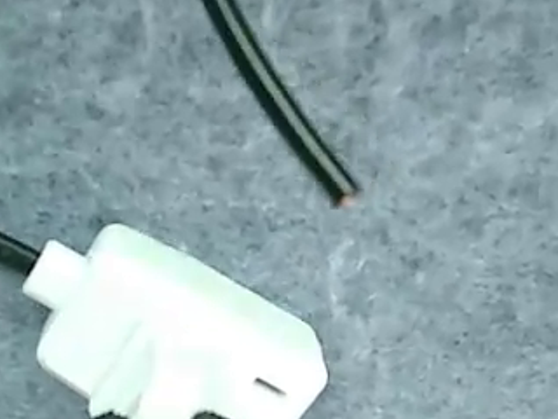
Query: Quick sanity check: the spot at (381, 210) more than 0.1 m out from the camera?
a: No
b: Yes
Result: b
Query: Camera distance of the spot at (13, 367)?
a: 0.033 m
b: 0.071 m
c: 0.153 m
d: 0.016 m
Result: c
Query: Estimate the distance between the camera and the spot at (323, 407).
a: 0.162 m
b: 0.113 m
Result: a
